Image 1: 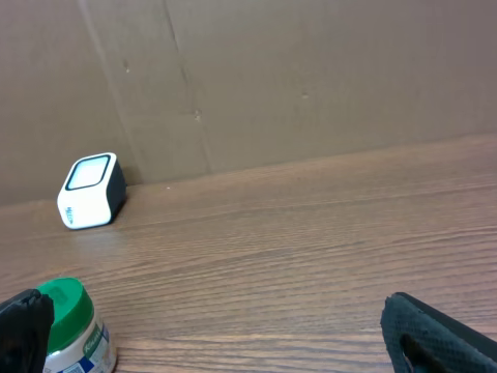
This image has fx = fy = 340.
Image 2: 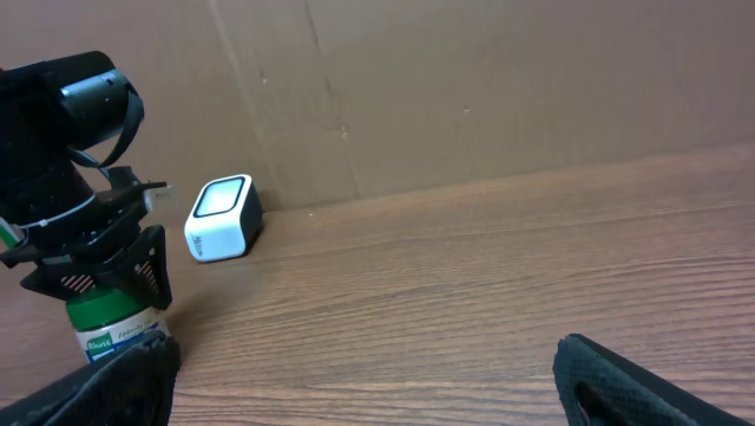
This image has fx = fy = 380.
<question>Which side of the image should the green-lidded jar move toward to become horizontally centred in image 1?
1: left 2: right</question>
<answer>2</answer>
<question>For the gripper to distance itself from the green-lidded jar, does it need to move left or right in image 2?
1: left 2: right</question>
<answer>2</answer>
